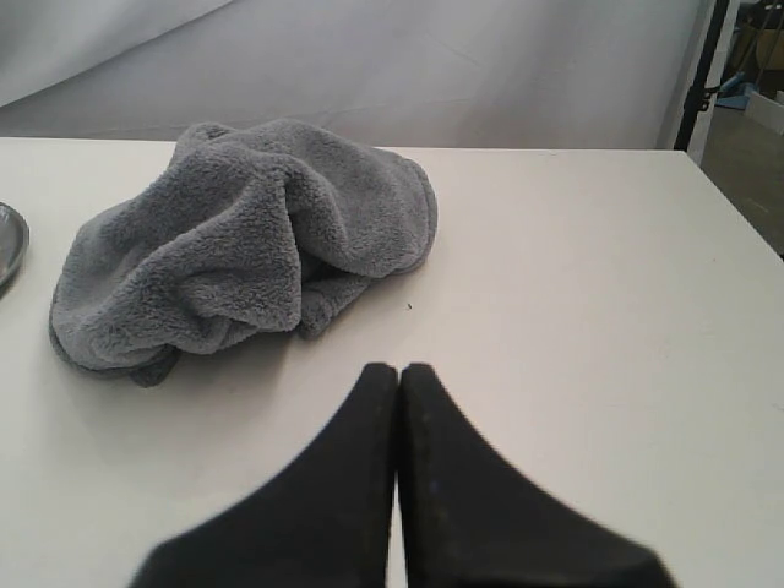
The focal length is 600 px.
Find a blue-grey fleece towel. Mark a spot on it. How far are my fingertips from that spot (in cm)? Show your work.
Where the fingertips would meet: at (399, 439), depth ~ 12.0 cm
Blue-grey fleece towel: at (245, 240), depth ~ 32.4 cm
Forward = object depth - fingertip depth = 32.4 - 12.0 = 20.4 cm
Right of the fingertips ~ -8.0 cm
Down from the fingertips ~ -4.9 cm
Total distance = sqrt(forward**2 + right**2 + down**2) = sqrt(20.4**2 + (-8.0)**2 + (-4.9)**2) = 22.5 cm
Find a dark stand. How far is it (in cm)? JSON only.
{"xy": [704, 74], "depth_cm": 108.8}
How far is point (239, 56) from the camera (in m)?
1.127
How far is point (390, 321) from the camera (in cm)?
43.0
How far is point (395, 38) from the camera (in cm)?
112.2
